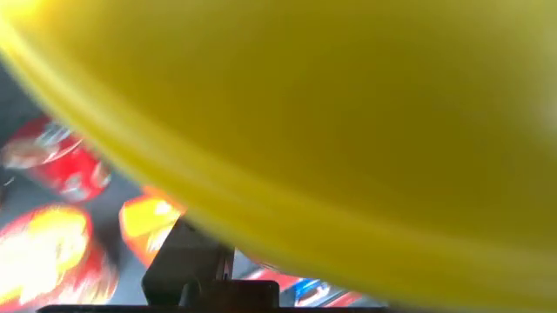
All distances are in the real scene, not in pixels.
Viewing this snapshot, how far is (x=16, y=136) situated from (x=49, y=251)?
0.18 m

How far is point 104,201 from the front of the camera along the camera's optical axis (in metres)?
0.42

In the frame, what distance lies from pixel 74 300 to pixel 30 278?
0.05 meters

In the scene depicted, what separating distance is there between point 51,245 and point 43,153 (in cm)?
13.5

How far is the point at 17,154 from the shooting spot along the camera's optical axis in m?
0.33

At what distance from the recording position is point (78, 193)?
402 millimetres

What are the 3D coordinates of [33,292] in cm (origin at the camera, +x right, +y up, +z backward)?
(-20.2, -11.1, -23.7)

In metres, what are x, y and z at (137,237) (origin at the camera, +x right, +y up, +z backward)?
(-0.134, -0.075, -0.275)

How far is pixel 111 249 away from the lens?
36.8 cm

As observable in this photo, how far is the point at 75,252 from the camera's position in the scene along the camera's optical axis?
0.849 ft

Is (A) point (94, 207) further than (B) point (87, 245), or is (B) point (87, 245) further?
(A) point (94, 207)

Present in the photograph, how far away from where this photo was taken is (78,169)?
376mm

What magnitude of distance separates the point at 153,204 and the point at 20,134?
215 mm

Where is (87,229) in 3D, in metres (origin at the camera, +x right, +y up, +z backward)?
(-0.181, -0.067, -0.272)

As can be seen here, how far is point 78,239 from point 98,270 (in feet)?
0.15

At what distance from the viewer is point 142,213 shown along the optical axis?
28.8 centimetres

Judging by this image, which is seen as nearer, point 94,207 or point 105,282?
point 105,282

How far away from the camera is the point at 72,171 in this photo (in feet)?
1.21

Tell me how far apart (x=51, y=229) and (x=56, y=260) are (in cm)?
3.4

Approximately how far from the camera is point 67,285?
0.839 ft
